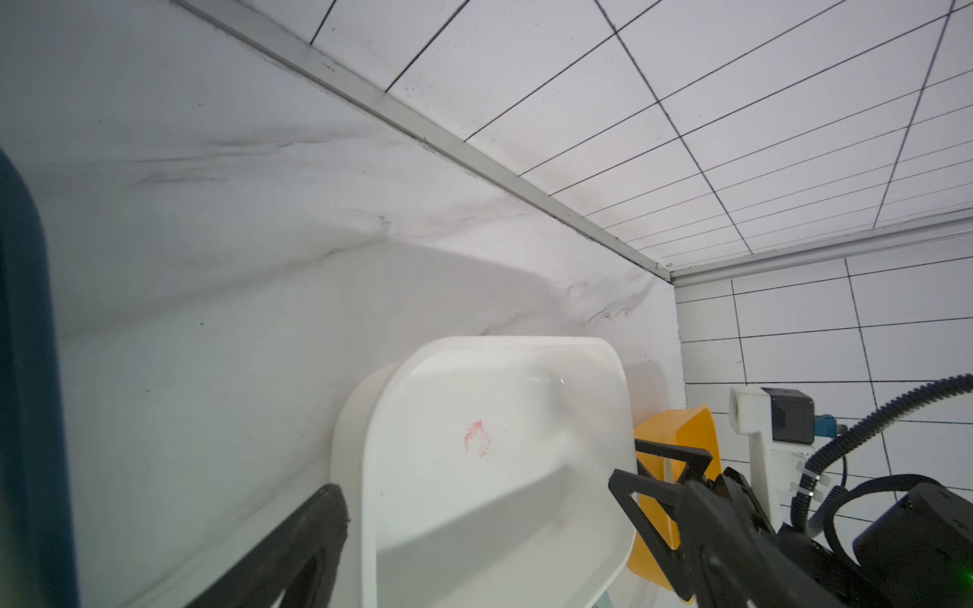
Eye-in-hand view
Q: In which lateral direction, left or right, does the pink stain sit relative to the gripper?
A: Left
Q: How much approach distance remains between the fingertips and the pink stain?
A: Approximately 12.1 centimeters
